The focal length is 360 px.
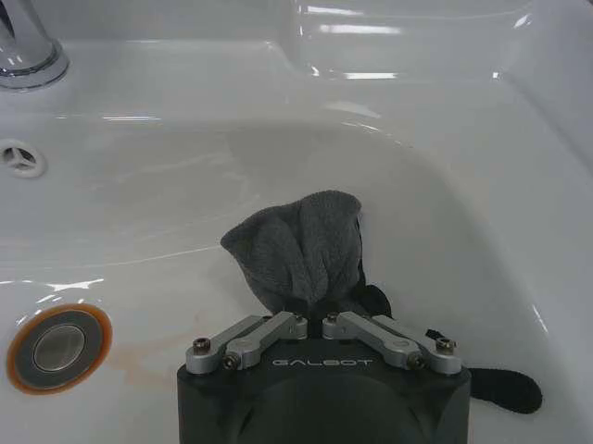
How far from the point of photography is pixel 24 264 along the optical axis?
0.26m

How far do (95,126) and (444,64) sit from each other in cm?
25.0

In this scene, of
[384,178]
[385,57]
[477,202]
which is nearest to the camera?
[477,202]

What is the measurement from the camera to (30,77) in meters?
0.23

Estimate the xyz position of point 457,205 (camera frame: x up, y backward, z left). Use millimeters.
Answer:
(10, -193, -90)

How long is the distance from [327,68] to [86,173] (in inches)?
7.21

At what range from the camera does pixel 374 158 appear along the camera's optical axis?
0.755ft

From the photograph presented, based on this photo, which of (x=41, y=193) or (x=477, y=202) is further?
(x=41, y=193)

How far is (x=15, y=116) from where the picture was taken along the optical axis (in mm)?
220

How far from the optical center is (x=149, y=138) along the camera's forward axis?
23.0 centimetres

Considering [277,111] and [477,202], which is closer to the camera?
[477,202]

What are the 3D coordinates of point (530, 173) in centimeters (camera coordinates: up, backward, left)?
(3.1, -21.5, -14.5)

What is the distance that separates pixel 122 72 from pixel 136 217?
10.3 centimetres

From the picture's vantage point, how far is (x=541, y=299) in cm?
15.8

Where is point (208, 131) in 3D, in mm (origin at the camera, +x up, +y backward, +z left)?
(60, -231, 53)

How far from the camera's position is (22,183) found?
0.23m

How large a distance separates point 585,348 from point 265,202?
0.18 metres

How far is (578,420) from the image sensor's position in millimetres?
132

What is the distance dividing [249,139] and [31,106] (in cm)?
13.9

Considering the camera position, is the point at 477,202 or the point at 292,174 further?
the point at 292,174

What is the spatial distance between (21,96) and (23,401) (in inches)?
7.97

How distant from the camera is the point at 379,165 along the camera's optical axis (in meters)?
0.23

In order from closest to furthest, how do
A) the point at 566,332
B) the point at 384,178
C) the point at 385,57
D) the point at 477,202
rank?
the point at 566,332 < the point at 477,202 < the point at 384,178 < the point at 385,57
